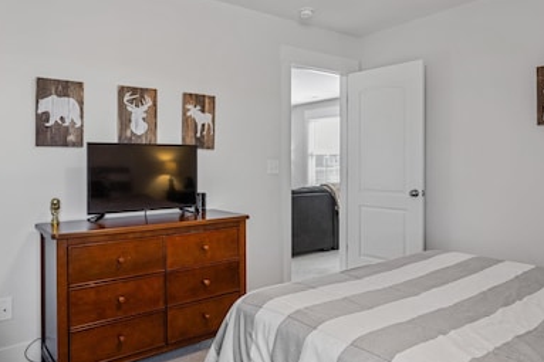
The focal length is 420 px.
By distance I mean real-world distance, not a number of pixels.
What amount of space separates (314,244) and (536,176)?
291 centimetres

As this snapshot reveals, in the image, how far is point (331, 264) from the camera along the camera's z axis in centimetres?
495

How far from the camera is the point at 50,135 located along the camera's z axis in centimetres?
248

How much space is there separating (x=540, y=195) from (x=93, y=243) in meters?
2.92

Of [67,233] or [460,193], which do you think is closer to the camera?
[67,233]

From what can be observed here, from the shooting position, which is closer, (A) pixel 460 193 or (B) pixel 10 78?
(B) pixel 10 78

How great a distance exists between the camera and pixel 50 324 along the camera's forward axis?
2300 millimetres

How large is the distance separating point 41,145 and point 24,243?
588mm

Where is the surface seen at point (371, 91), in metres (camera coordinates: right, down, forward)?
(0.91, -0.83, 3.84)

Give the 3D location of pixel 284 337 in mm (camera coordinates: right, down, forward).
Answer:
(38, 493, 1350)

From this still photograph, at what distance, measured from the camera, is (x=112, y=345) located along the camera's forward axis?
2264 millimetres

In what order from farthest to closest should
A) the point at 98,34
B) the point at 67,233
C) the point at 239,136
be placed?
the point at 239,136 > the point at 98,34 > the point at 67,233

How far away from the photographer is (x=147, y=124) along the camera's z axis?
286cm

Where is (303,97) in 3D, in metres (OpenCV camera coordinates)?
(0.57, -1.57, 7.76)

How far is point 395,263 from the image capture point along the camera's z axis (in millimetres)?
2103

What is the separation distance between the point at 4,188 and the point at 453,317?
7.76ft

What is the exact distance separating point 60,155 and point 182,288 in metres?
1.11

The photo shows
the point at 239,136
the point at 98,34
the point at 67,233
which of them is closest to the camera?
the point at 67,233

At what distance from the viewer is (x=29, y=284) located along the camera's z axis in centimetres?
247

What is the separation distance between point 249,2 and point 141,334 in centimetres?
246

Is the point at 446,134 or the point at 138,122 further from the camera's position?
the point at 446,134

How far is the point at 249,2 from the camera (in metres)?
3.19

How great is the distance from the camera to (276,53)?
3549 mm
